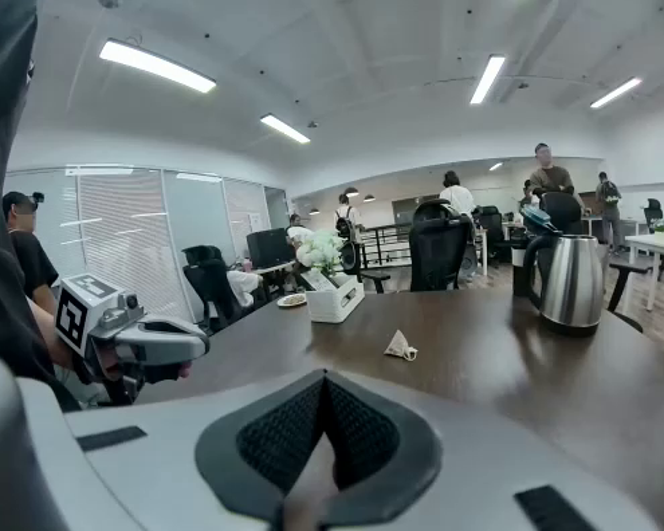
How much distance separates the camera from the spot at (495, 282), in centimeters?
253.5
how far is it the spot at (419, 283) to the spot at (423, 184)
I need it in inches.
178.1
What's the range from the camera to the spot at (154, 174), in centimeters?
212.4
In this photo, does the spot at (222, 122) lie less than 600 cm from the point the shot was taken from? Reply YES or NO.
YES
